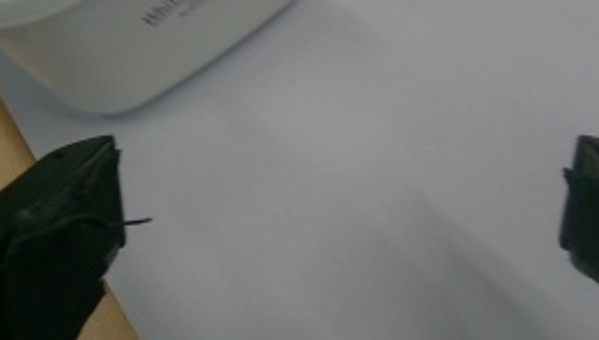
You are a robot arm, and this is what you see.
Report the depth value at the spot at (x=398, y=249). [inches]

The depth is 5.5 in.

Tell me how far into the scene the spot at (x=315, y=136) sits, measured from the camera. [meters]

0.158 m, roughly.

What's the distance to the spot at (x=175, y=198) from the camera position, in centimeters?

That's 15.8 cm.

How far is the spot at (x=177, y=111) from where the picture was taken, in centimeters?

Close to 17.0 cm.

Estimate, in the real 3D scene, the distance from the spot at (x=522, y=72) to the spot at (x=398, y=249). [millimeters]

Best guess: 70 mm.

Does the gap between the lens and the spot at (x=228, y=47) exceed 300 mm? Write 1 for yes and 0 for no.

0

